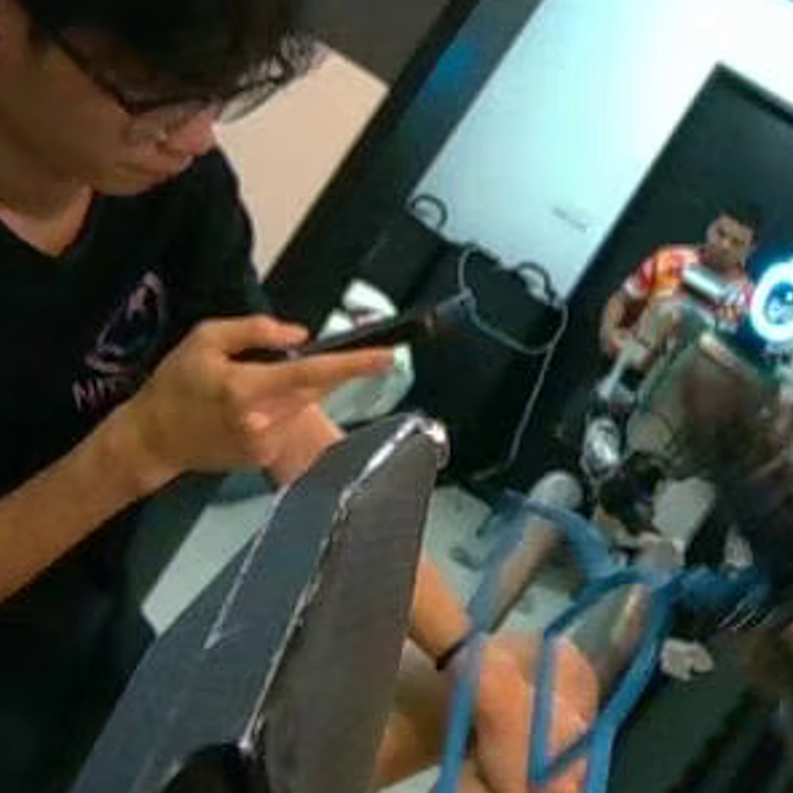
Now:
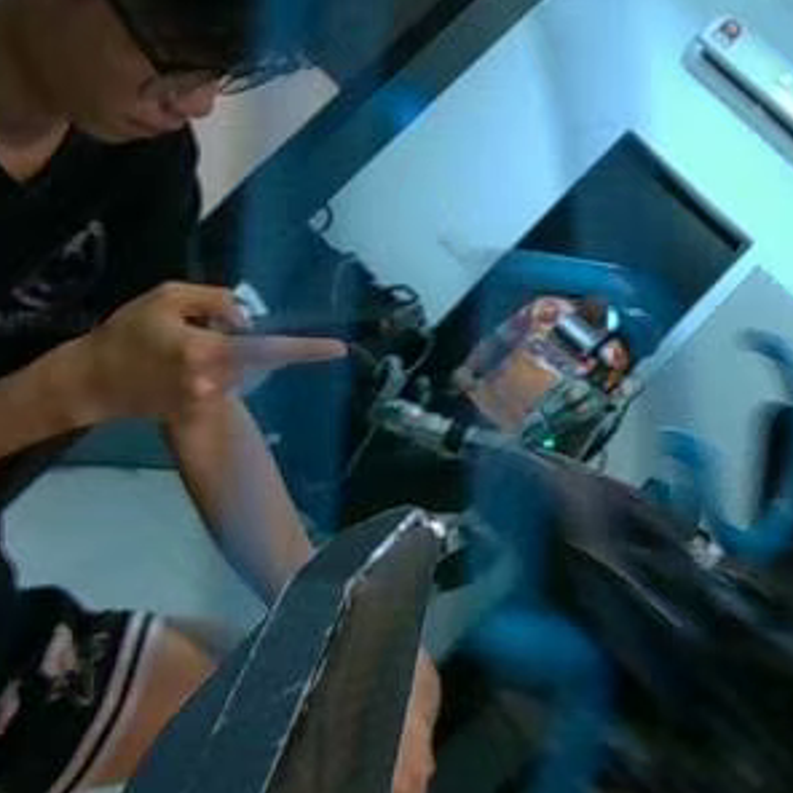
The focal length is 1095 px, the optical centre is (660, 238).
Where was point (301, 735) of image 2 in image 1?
on the gripper
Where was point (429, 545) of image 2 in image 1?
on the gripper
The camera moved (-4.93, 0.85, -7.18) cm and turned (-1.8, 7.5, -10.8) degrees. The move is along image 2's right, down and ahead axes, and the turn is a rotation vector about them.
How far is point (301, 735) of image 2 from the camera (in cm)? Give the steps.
In image 1: it moves with the camera, so can't triangulate
Depth by eye ≈ 7.3 cm
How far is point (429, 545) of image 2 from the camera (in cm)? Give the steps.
In image 1: it moves with the camera, so can't triangulate
Depth by eye ≈ 10.8 cm
